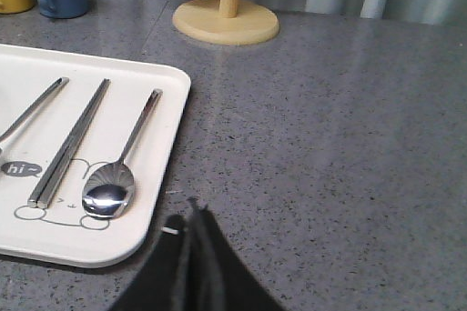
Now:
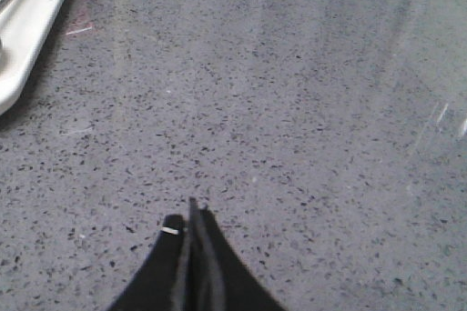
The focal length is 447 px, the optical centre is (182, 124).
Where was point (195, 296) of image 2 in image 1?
on the gripper
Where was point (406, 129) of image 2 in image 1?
[460, 290]
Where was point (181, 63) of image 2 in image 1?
[268, 199]
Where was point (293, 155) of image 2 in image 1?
[356, 309]
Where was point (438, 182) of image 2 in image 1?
out of view
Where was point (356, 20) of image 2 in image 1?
[432, 154]
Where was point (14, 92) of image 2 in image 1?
[143, 232]
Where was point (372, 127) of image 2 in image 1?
[429, 286]
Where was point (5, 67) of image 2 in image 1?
[136, 200]
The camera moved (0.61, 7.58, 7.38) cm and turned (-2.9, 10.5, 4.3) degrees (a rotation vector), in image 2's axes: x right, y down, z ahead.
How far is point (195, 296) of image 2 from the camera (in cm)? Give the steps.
Match in image 1: it moves with the camera, so can't triangulate
Depth ≈ 9.4 cm
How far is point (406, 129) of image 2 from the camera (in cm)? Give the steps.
Match in image 1: (460, 290)
Lens distortion: small
Without the rotation = (460, 290) rotated by (2.9, -10.5, -4.3) degrees = (363, 235)
Disparity in y = 235 - 129 = 106 px
Pixels from centre = 235 - 124 = 111 px
Depth = (focal length · move down - pixels from centre · move ahead) / disparity = (447 · 7.58 - 111 · 7.38) / 106 = (3388.26 - 819.18) / 106 = 2569.08 / 106 = 24.2 cm
